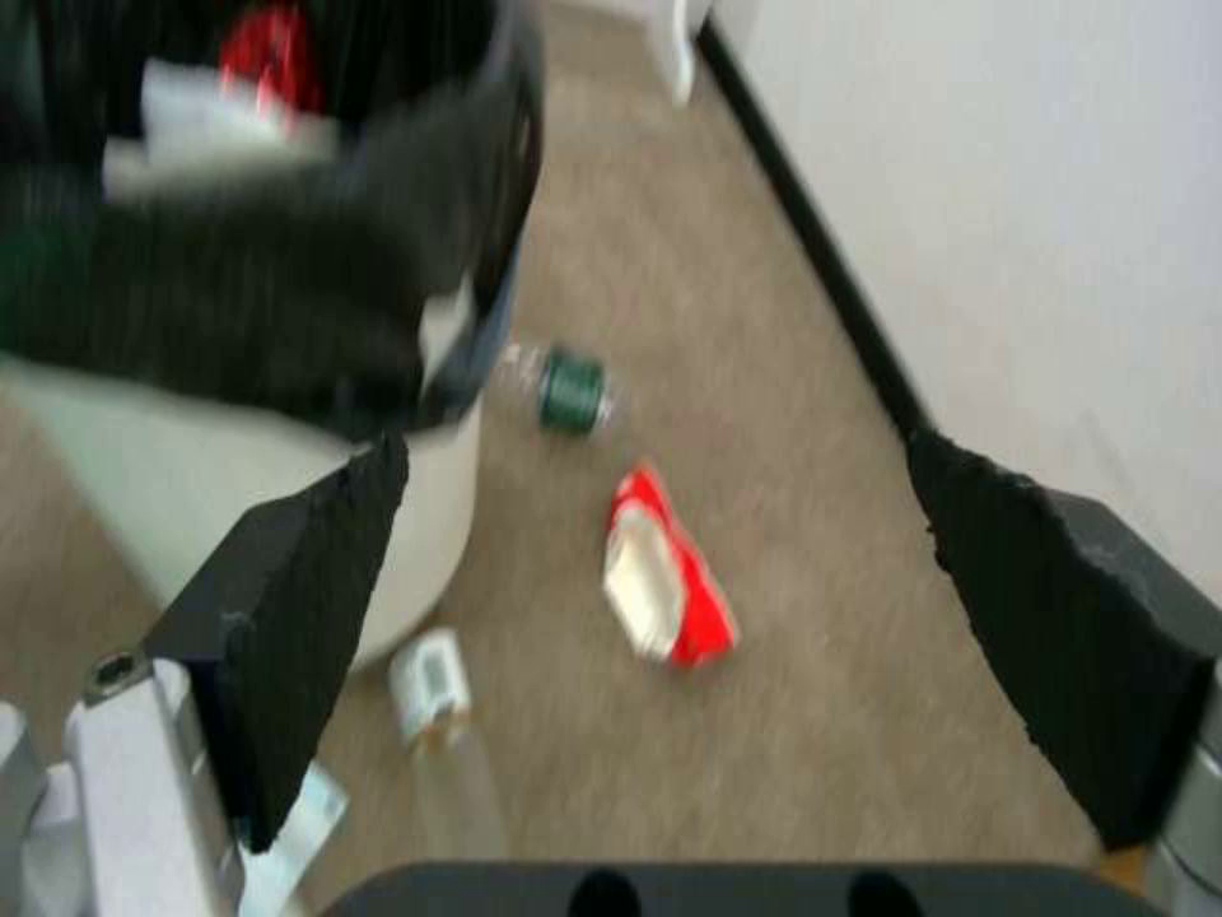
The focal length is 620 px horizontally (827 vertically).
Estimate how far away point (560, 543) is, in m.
0.59
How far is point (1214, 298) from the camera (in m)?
0.59
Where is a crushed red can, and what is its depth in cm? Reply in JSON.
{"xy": [672, 609], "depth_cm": 55.6}
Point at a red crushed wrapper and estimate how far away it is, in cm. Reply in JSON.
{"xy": [269, 52], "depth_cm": 38.4}
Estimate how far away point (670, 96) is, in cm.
101.5
